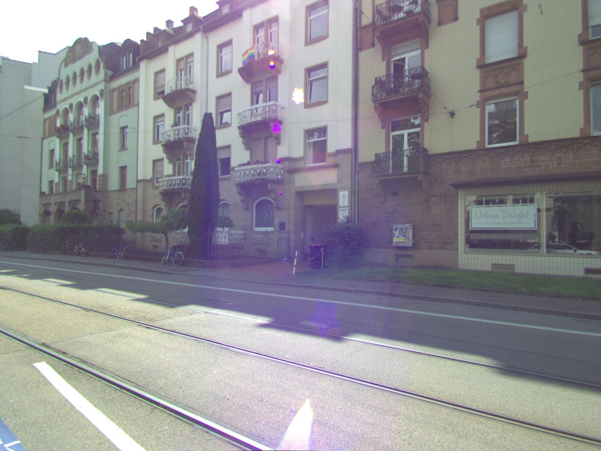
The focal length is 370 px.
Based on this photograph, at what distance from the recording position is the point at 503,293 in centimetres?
1049

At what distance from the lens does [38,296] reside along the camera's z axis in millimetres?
8513

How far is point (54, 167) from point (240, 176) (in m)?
29.1

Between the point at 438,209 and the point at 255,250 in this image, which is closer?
the point at 438,209

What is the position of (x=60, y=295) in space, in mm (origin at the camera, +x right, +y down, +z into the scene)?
(-5844, 1650, 8794)

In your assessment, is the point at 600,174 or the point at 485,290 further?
the point at 600,174

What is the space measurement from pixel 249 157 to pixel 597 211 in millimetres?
18188

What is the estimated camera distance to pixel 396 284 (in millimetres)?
11861

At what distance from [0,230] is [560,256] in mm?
40604

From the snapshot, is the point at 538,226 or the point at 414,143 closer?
the point at 538,226

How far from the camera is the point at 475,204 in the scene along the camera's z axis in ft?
63.8

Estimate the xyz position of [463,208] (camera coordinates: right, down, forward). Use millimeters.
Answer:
(7008, -711, 16574)

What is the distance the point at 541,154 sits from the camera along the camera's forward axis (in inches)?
596

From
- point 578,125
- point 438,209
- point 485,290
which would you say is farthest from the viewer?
point 438,209

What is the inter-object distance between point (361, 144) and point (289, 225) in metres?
5.91

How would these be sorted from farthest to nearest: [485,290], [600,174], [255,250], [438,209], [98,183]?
[98,183] > [255,250] > [438,209] > [600,174] > [485,290]

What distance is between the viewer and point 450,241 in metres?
16.9

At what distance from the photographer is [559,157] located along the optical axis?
580 inches

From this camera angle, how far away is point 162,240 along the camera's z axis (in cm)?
2847

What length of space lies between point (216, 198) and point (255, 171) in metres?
3.76

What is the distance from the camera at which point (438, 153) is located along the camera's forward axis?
17178mm

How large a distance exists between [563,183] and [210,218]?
48.2ft

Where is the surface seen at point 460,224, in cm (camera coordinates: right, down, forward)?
(689, -5, 1661)
